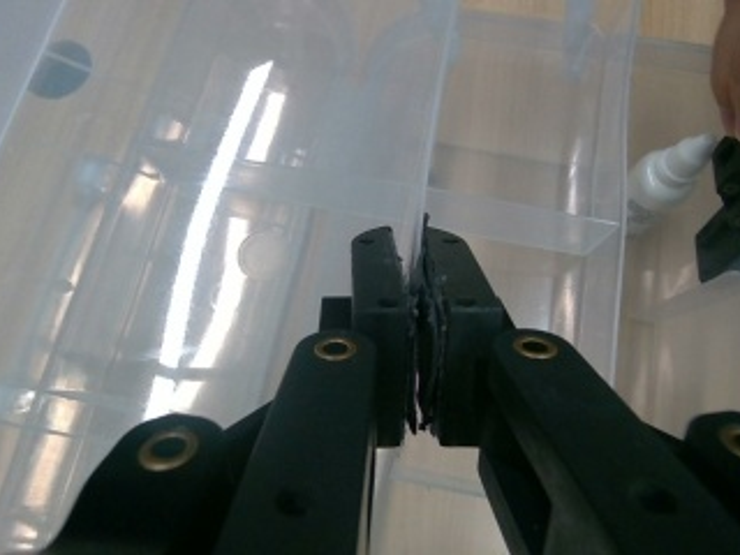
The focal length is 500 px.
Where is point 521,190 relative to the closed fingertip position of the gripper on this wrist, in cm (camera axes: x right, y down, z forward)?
(9.1, -5.0, 21.0)

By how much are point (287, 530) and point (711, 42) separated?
1.365 ft

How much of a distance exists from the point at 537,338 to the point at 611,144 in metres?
0.281

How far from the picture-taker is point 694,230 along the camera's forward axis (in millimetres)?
304

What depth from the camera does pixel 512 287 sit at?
300 millimetres

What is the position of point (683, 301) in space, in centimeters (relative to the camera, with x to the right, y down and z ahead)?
(18.3, 1.4, 29.3)

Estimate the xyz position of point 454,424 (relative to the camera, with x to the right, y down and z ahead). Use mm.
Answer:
(14, 25, 86)

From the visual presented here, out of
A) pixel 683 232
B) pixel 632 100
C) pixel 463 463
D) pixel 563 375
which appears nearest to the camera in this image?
pixel 563 375

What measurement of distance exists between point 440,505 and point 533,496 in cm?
22.0

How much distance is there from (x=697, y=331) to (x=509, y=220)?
12.4cm

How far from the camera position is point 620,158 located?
30.1 cm

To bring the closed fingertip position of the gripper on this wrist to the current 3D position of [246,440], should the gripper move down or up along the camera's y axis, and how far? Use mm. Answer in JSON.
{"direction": "down", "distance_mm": 26}

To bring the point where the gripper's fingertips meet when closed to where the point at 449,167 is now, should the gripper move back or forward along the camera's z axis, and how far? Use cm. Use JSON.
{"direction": "forward", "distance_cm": 21.7}

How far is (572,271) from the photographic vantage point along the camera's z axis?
0.301m

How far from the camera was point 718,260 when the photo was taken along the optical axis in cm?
23.1

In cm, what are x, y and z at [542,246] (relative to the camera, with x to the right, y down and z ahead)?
(10.4, -1.9, 30.4)

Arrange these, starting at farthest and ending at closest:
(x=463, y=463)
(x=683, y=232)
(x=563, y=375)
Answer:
(x=683, y=232), (x=463, y=463), (x=563, y=375)

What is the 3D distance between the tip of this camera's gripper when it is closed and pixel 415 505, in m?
0.206

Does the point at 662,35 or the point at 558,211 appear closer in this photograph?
the point at 558,211

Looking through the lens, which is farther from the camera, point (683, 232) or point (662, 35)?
point (662, 35)

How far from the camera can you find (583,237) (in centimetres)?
30.0

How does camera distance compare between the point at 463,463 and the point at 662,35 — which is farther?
the point at 662,35

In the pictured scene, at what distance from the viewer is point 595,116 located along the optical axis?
0.329 meters

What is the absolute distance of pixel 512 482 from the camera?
7.2 centimetres

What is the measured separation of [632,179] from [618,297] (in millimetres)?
67

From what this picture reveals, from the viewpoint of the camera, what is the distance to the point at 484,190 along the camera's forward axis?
31.9 cm
